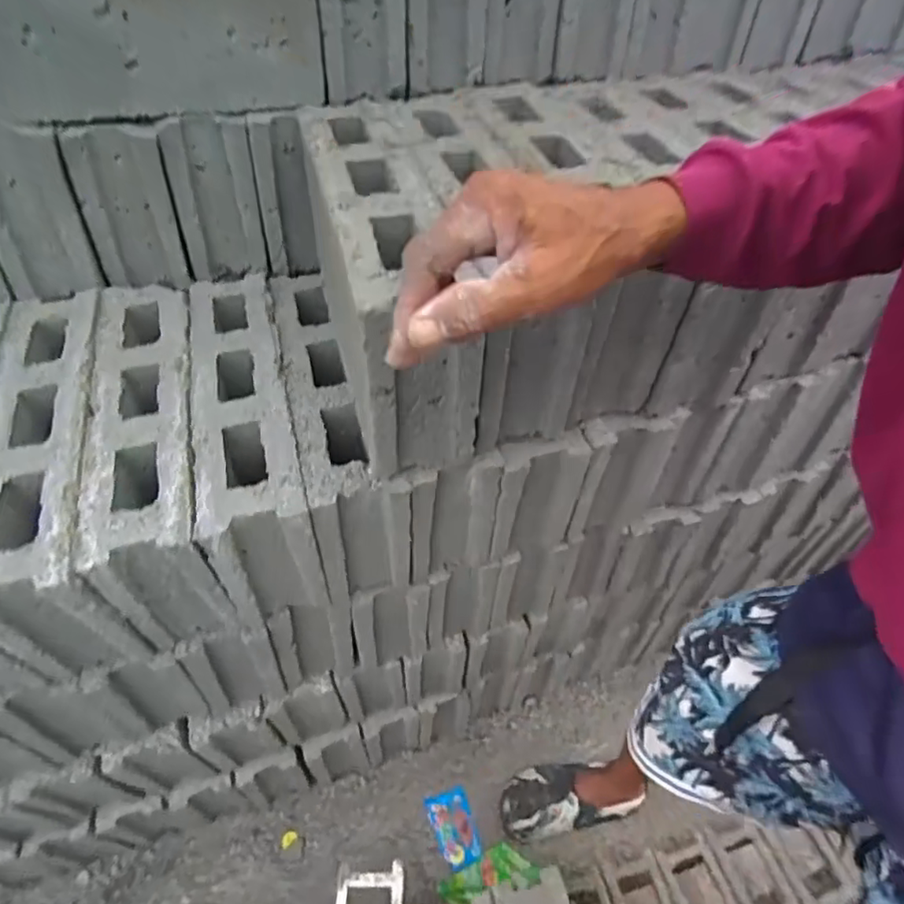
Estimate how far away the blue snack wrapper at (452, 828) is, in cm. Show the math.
Edges: (442, 792), (468, 867)
True size ≈ 14.0 cm
Size in the image = sqrt((468 - 442)^2 + (867 - 792)^2) = 79 px
Focal length ≈ 590 px
Distance = focal length * true size / size in the image = 590 * 14.0 / 79 = 104.6 cm
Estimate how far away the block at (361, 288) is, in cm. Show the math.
Edges: (384, 106), (436, 468)
True size ≈ 37.4 cm
Size in the image = sqrt((436 - 384)^2 + (468 - 106)^2) = 366 px
Distance = focal length * true size / size in the image = 590 * 37.4 / 366 = 60.3 cm
